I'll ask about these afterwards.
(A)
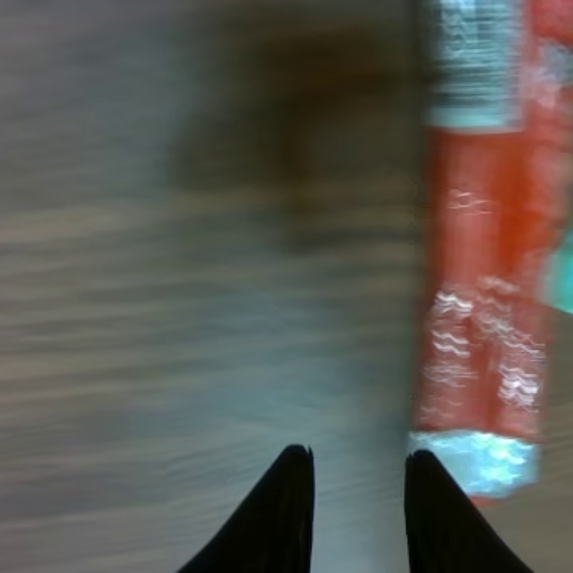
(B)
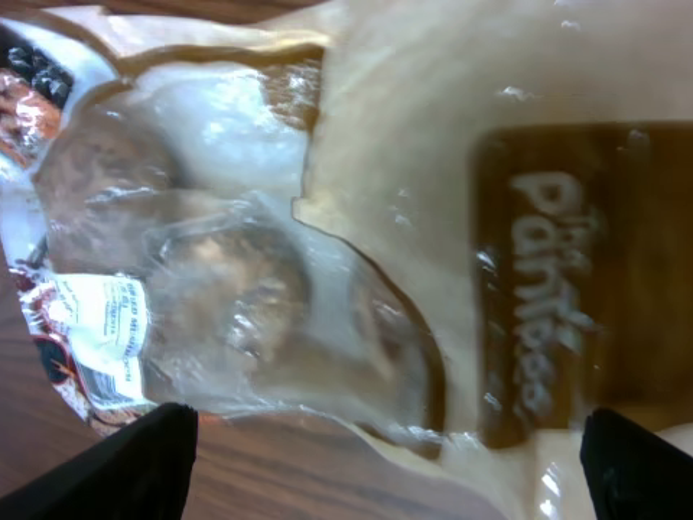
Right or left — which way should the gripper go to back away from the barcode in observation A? left
